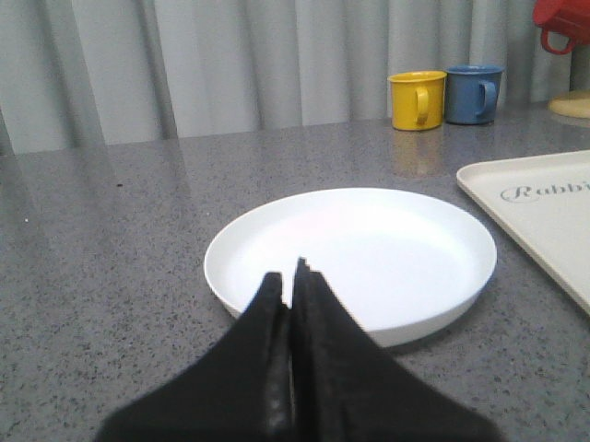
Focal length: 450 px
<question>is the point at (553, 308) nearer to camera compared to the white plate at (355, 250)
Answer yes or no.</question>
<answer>yes</answer>
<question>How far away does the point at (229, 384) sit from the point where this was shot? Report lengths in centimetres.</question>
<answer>6.7 cm</answer>
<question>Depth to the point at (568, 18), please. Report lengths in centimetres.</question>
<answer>54.7 cm</answer>
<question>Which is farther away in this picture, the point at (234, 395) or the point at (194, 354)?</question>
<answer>the point at (194, 354)</answer>
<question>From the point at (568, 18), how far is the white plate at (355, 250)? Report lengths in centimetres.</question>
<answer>44.1 cm</answer>
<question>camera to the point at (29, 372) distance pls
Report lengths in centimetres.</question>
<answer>23.9 cm</answer>
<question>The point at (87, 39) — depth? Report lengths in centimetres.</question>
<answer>65.5 cm</answer>
